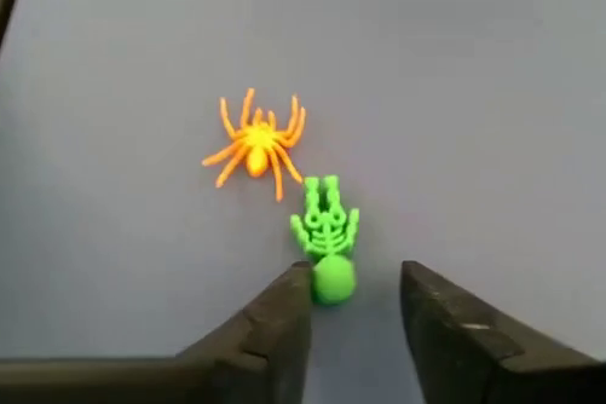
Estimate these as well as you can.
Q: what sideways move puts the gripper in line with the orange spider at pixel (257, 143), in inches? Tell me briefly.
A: Roughly 1.2 inches left.
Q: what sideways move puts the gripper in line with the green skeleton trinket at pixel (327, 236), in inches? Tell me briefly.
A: Roughly 0.3 inches left.
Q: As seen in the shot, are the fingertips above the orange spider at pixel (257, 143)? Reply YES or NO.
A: NO.
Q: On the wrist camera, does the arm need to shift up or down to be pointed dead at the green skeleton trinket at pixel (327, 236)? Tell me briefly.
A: Up, toward the green skeleton trinket at pixel (327, 236).
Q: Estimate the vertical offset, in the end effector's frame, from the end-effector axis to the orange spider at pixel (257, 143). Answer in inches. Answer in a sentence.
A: You'd move 1.3 inches up.
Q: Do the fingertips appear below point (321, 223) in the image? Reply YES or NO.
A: YES.
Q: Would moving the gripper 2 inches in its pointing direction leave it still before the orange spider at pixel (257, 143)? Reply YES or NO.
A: NO
